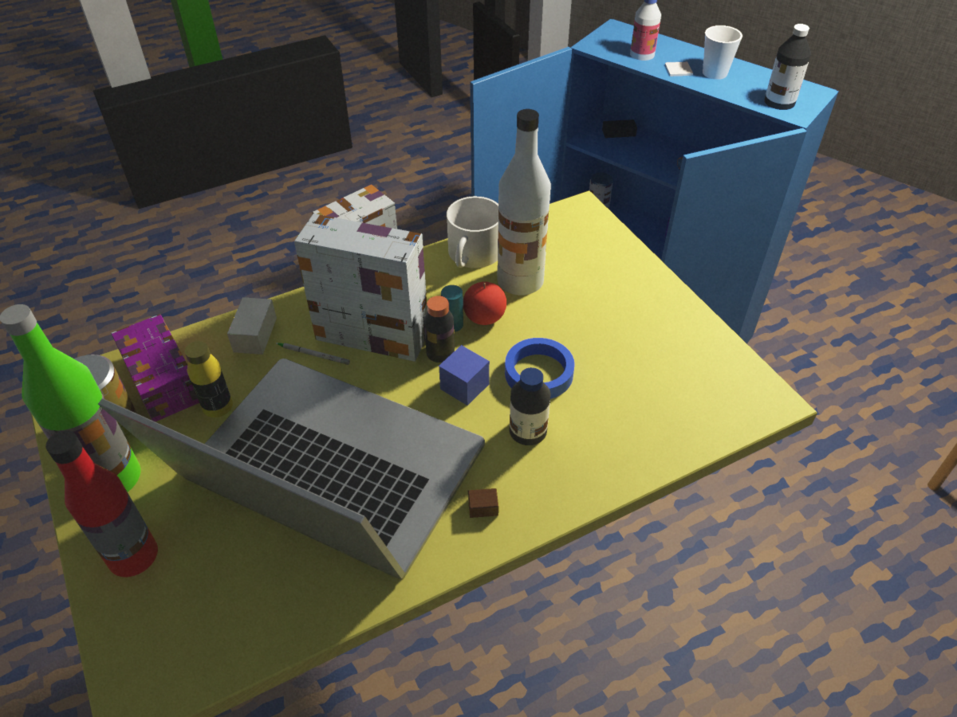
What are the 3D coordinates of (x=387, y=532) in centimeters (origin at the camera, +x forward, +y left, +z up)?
(101.4, 11.2, -21.4)

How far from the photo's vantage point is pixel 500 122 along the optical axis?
208.2 cm

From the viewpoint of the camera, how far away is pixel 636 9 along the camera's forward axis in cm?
330.0

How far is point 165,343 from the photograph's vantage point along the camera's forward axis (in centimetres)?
116.4

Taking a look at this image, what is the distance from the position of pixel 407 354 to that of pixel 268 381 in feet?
0.67

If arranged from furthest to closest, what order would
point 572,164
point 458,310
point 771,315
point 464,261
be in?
point 771,315 > point 572,164 > point 464,261 > point 458,310

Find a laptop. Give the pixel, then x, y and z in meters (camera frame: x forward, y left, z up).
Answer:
(328, 460), at (1.087, 0.198, -0.134)

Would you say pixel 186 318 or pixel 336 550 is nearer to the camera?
pixel 336 550

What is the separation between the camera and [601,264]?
1.37 m

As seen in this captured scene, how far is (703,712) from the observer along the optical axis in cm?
177.7

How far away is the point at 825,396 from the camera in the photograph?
2371mm

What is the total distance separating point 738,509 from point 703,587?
252 millimetres

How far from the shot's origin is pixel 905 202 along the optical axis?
2.98 m

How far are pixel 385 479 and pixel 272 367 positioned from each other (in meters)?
0.27

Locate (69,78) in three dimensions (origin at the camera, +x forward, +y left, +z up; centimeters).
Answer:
(359.9, 178.6, 122.5)

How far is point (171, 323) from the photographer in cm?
258.1

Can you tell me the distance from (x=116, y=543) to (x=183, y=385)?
262 mm

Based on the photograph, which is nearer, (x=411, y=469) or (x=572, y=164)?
(x=411, y=469)

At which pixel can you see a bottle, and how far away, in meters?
(207, 380), 1.097 meters
